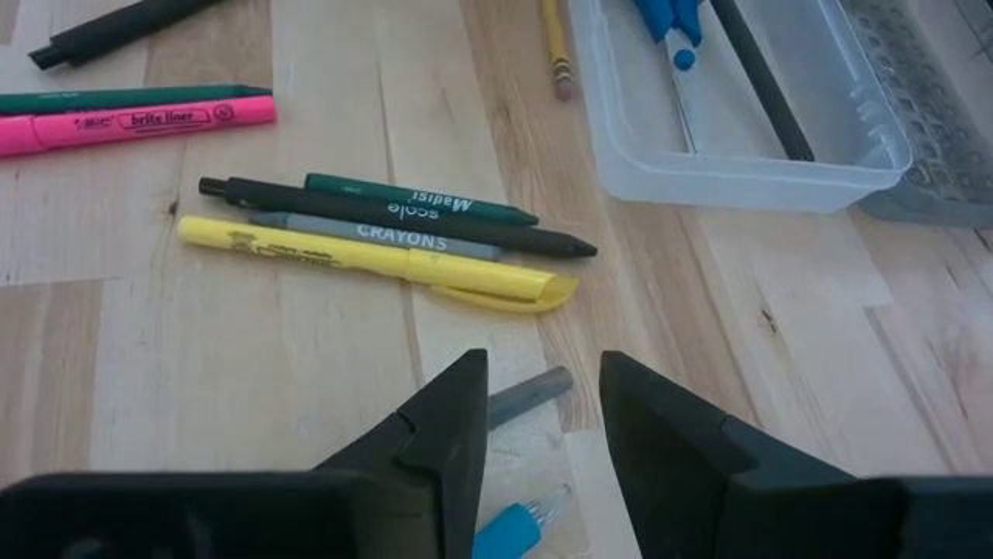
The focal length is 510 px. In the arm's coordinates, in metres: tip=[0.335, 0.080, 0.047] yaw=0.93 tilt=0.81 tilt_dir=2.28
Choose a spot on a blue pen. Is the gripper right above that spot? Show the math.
Blue pen: pixel (520, 520)
Going straight down, the gripper lands at: (488, 419)
Error right in the picture: about 0.009 m
Error up in the picture: about -0.031 m
Picture right, in the arm's axes = (cos(yaw), sin(yaw)) = (cos(0.93), sin(0.93)) = (0.598, 0.802)
Picture up, in the arm's axes = (-sin(yaw), cos(yaw)) = (-0.802, 0.598)
Move = error right * picture right + error up * picture up = 0.009 * (0.598, 0.802) + (-0.031) * (-0.802, 0.598) = (0.030, -0.011) m
Target = tip + move = (0.335, 0.080) + (0.030, -0.011) = (0.365, 0.069) m
Distance to move = sqrt(0.030^2 + (-0.011)^2) = 0.032 m
Lined up (within 0.02 m)? 0.032 >= 0.02, so no
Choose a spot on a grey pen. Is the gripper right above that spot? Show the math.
Grey pen: pixel (528, 395)
Going straight down, the gripper lands at: (488, 419)
Error right in the picture: about 0.014 m
Error up in the picture: about 0.008 m
Picture right, in the arm's axes = (cos(yaw), sin(yaw)) = (cos(0.93), sin(0.93)) = (0.598, 0.802)
Picture up, in the arm's axes = (-sin(yaw), cos(yaw)) = (-0.802, 0.598)
Move = error right * picture right + error up * picture up = 0.014 * (0.598, 0.802) + 0.008 * (-0.802, 0.598) = (0.002, 0.016) m
Target = tip + move = (0.335, 0.080) + (0.002, 0.016) = (0.337, 0.096) m
Distance to move = sqrt(0.002^2 + 0.016^2) = 0.016 m
Lined up (within 0.02 m)? 0.016 < 0.02, so yes
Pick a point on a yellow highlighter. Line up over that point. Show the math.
Yellow highlighter: pixel (374, 256)
Going straight down, the gripper lands at: (488, 419)
Error right in the picture: about -0.042 m
Error up in the picture: about 0.053 m
Picture right, in the arm's axes = (cos(yaw), sin(yaw)) = (cos(0.93), sin(0.93)) = (0.598, 0.802)
Picture up, in the arm's axes = (-sin(yaw), cos(yaw)) = (-0.802, 0.598)
Move = error right * picture right + error up * picture up = -0.042 * (0.598, 0.802) + 0.053 * (-0.802, 0.598) = (-0.068, -0.002) m
Target = tip + move = (0.335, 0.080) + (-0.068, -0.002) = (0.267, 0.078) m
Distance to move = sqrt((-0.068)^2 + (-0.002)^2) = 0.068 m
Lined up before the move (within 0.02 m)? 0.068 >= 0.02, so no
